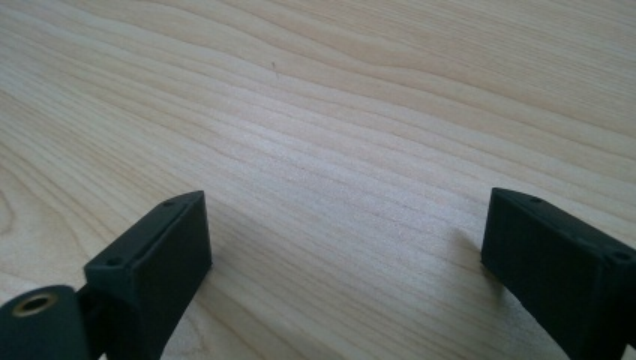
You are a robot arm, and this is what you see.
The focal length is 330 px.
I'd like the distance from the camera to the spot at (632,174).
A) 57 mm B) 114 mm C) 229 mm
Answer:
B) 114 mm
So how far away from us is the spot at (240,186) in this picture?
A) 12 mm B) 25 mm C) 54 mm D) 113 mm
Answer:
D) 113 mm
How far does the camera sit from the spot at (443,17)?
A) 97 mm B) 158 mm
Answer:
B) 158 mm
For the log: distance between the spot at (443,17) and the spot at (632,174)?
A) 102 mm B) 51 mm C) 402 mm D) 202 mm
Answer:
A) 102 mm
Please determine how far apart the spot at (240,186) and the spot at (387,330) are.
A) 135 mm B) 65 mm C) 596 mm D) 284 mm
Answer:
B) 65 mm
The spot at (152,200) further away than the spot at (489,59)?
A) Yes B) No
Answer:
B) No
Is the spot at (177,138) out past 200 mm from the camera?
A) No B) Yes
Answer:
A) No
